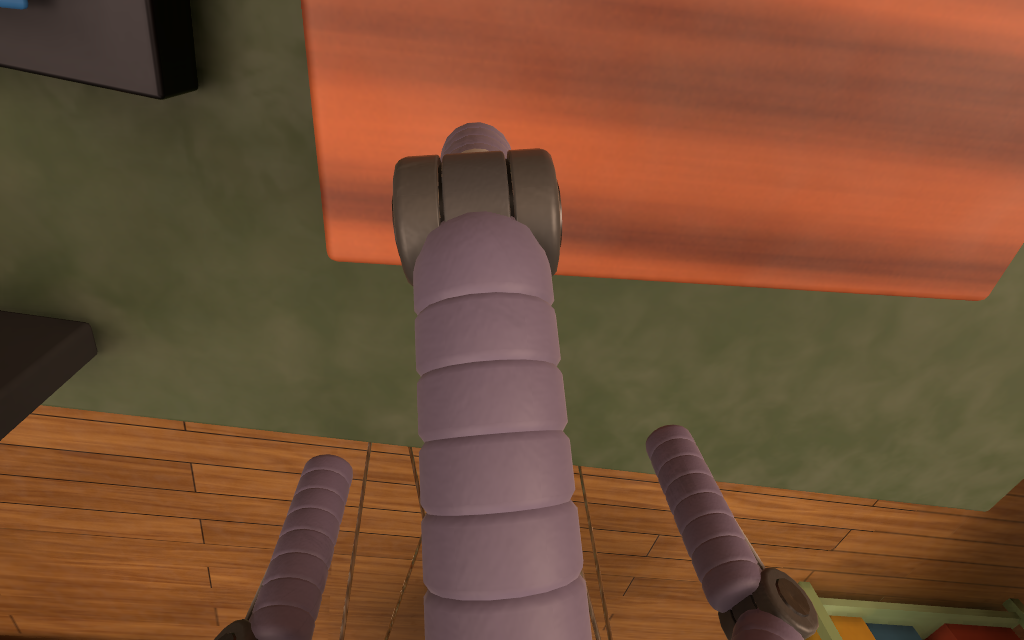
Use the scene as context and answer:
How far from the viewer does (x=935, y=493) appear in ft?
1.708

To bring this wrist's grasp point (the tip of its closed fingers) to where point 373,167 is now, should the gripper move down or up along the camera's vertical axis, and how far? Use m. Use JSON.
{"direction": "up", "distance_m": 0.067}

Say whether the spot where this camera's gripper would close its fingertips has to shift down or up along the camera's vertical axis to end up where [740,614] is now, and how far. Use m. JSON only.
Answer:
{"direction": "down", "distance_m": 0.049}

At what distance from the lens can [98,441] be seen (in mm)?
1494

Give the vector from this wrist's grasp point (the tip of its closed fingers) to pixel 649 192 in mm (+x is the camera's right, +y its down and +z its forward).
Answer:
(54, -61, 45)

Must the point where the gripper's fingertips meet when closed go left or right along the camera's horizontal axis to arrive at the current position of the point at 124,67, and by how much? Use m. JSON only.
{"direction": "left", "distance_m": 0.185}

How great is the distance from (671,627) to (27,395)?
259.6cm

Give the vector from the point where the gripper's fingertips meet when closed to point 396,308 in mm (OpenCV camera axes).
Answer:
(-81, -24, 236)

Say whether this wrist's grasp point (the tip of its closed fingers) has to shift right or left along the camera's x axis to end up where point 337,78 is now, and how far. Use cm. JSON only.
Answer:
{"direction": "left", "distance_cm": 4.9}

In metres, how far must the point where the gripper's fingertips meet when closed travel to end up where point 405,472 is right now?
1.620

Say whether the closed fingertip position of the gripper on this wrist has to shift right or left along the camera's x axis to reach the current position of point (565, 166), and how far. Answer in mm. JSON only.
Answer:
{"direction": "right", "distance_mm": 23}

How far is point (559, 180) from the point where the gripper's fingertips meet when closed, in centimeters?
7.9

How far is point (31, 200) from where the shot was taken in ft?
1.026

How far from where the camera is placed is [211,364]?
1.265 feet

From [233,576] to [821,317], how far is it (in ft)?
7.247

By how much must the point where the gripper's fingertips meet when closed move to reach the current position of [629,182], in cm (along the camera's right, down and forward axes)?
(4.6, -6.4, 4.3)

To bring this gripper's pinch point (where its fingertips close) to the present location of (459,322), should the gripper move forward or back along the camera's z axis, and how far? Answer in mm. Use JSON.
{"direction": "back", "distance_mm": 90}

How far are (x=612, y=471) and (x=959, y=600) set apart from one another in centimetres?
197.2

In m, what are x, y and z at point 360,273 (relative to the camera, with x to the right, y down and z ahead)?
(-0.107, -0.033, 0.352)

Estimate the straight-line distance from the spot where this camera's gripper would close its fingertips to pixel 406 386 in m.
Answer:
0.290
